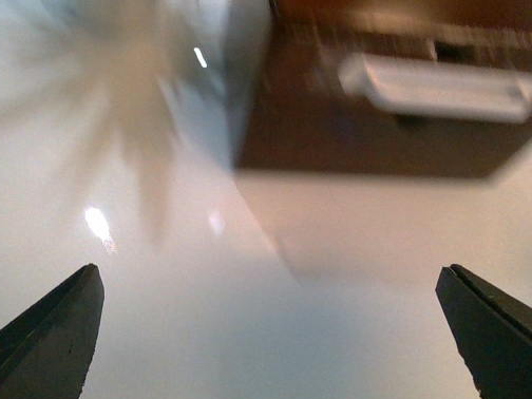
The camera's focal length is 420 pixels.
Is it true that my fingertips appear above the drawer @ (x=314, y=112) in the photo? no
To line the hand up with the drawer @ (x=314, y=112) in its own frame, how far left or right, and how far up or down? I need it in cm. right by 7.6 / down by 7.0
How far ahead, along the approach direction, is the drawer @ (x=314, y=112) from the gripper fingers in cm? 31.9
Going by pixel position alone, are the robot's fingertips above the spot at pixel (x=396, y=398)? yes
